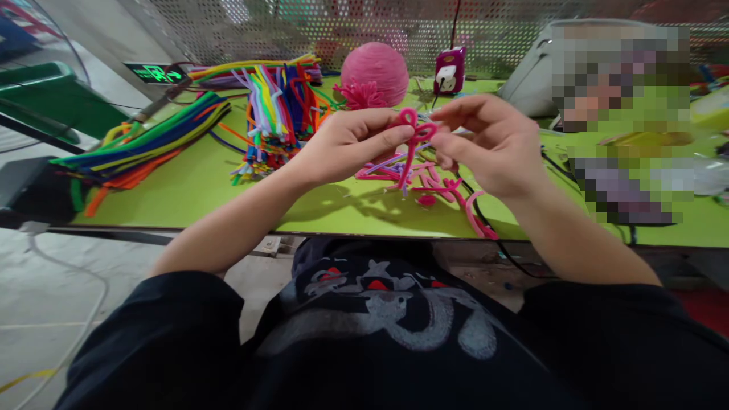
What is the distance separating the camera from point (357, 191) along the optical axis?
0.932ft

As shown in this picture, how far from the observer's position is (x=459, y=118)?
0.520 feet

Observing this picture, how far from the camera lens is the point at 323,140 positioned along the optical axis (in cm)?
15.2

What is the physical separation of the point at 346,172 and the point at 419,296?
20.1 cm

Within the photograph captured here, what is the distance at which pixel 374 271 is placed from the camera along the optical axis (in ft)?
0.97

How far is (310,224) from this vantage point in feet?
0.82

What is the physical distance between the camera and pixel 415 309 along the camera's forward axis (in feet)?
0.61

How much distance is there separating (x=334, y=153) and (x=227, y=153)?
0.31 metres

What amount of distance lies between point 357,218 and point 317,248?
20.9 cm

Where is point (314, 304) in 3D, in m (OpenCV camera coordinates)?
(-0.057, 0.137, 0.189)

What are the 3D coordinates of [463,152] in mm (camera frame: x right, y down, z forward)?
(76, -57, 143)

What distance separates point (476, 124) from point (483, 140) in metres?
0.02

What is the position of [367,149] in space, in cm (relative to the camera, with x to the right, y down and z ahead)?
(-0.1, -6.4, 15.0)

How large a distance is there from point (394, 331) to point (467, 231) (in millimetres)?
176

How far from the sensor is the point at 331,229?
247 millimetres

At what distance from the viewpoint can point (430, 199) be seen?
26.7 cm

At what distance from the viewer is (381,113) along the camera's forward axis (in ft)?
0.49
